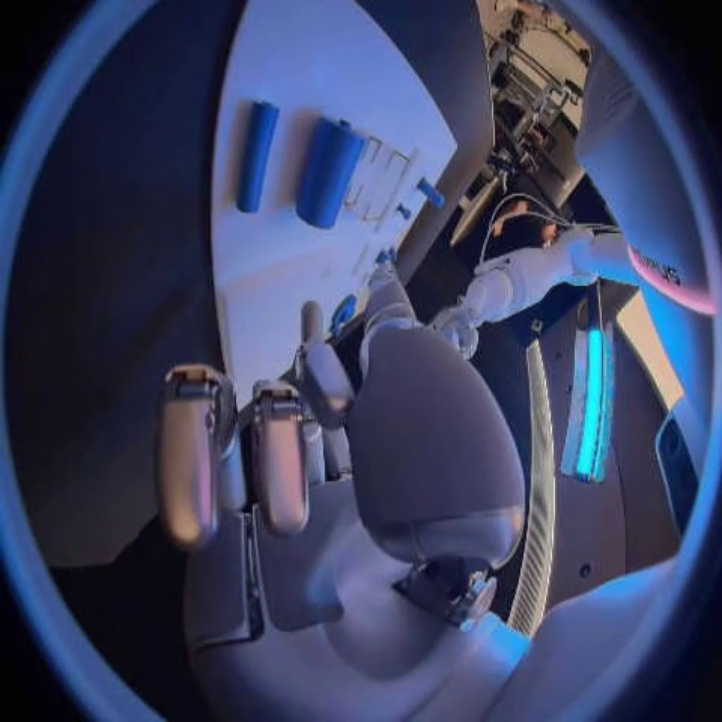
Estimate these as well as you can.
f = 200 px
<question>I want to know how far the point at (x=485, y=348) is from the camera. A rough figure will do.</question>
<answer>The estimated depth of the point at (x=485, y=348) from the camera is 1.86 metres.</answer>
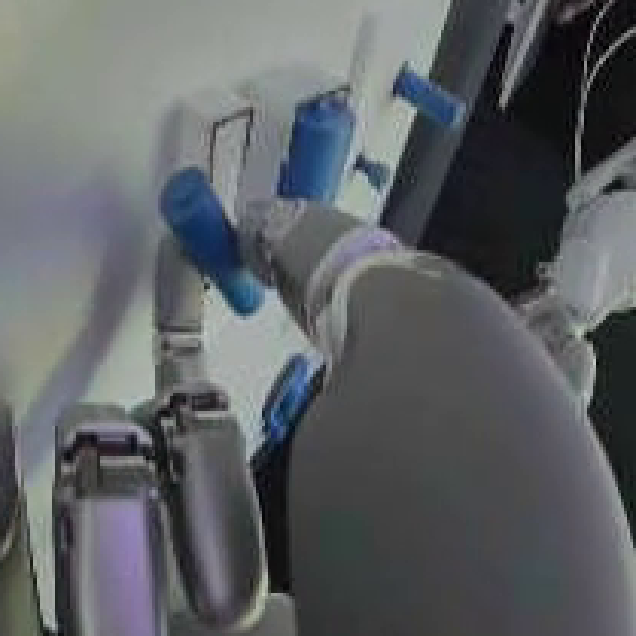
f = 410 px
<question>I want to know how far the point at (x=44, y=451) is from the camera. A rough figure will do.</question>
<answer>The estimated depth of the point at (x=44, y=451) from the camera is 0.12 metres.</answer>
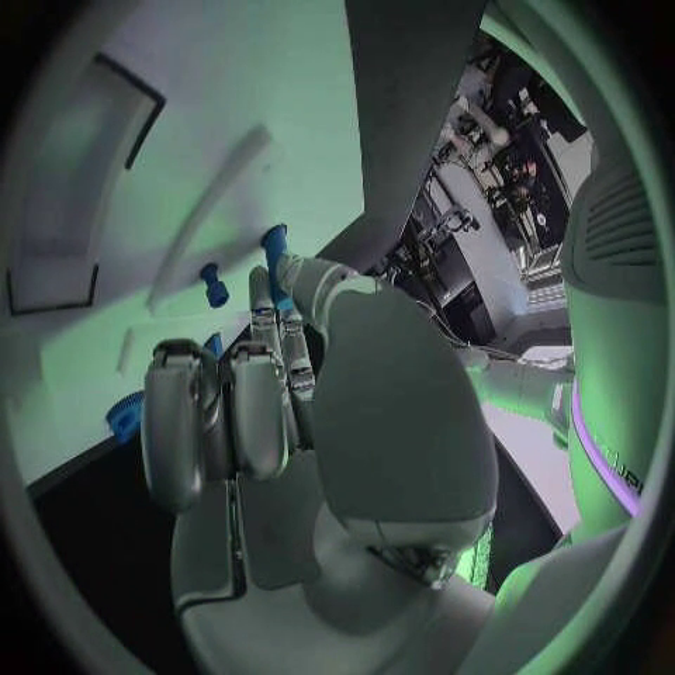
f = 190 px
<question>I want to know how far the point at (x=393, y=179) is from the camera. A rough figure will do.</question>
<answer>The estimated depth of the point at (x=393, y=179) from the camera is 0.19 metres.</answer>
